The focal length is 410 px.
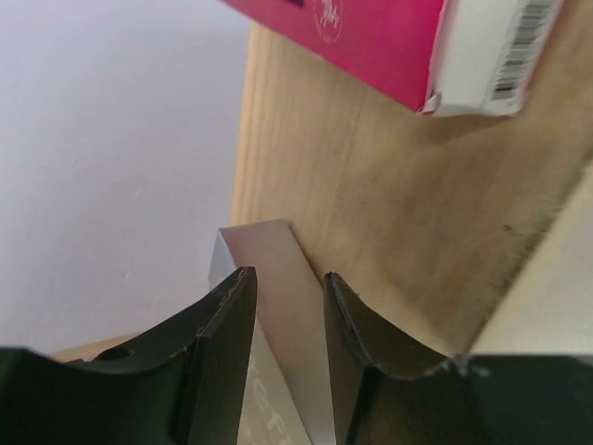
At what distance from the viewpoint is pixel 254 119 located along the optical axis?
0.804ft

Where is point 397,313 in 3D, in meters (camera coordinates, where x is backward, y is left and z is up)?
(-0.151, -0.038, -0.034)

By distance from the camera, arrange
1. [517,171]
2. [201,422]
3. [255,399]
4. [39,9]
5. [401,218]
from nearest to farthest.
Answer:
[201,422] → [517,171] → [401,218] → [255,399] → [39,9]

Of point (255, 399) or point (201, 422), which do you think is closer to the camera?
point (201, 422)

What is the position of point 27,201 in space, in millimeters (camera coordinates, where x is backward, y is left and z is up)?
(-383, 252, 19)

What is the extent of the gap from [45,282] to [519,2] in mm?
422

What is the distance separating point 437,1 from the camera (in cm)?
7.7

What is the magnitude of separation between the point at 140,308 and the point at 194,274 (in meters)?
0.064

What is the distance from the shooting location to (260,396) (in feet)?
0.630

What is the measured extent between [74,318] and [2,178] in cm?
14.4

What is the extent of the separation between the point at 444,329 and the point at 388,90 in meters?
0.080

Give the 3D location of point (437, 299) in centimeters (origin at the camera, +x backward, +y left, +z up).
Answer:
(-13.3, -4.6, -2.5)

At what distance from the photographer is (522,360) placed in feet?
0.107

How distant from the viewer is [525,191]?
0.101m

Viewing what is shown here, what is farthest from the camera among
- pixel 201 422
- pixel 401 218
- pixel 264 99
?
pixel 264 99

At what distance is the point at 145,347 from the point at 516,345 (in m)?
0.103

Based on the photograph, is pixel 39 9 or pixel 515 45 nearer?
pixel 515 45

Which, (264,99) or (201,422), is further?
(264,99)

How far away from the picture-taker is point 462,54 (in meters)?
0.081

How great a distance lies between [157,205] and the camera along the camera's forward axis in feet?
1.423

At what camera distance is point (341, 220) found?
6.95 inches

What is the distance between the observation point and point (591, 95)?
0.086 m

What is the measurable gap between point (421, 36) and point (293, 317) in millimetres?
138
